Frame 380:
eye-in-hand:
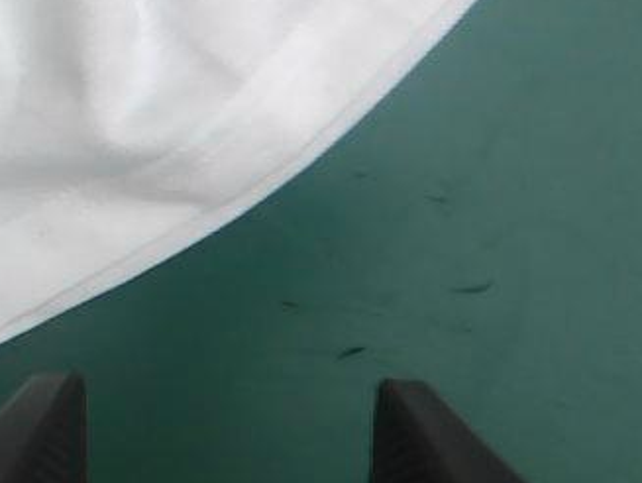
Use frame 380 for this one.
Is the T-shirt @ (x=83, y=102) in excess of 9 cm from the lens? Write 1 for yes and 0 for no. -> 1
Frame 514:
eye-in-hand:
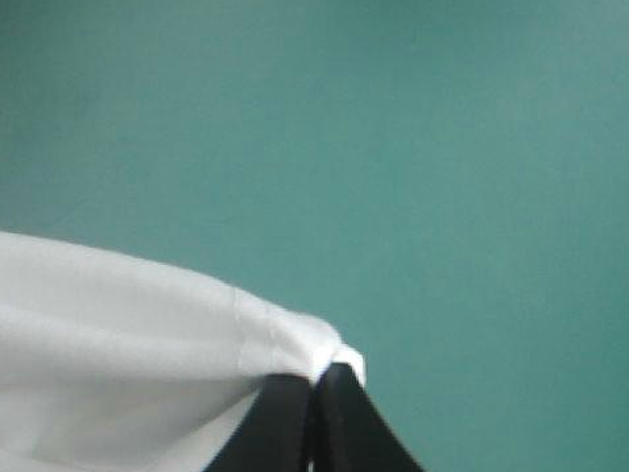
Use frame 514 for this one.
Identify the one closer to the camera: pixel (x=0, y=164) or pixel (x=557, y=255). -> pixel (x=0, y=164)
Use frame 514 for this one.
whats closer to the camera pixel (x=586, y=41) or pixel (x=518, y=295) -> pixel (x=518, y=295)
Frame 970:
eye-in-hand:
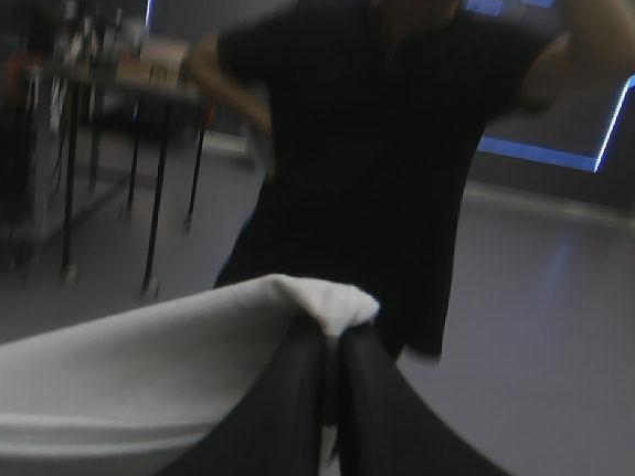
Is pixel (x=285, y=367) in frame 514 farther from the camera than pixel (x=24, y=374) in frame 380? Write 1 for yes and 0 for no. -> 0
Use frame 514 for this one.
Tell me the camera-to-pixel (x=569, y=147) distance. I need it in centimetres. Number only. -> 38.4
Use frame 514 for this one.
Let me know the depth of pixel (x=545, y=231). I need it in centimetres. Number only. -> 36.4
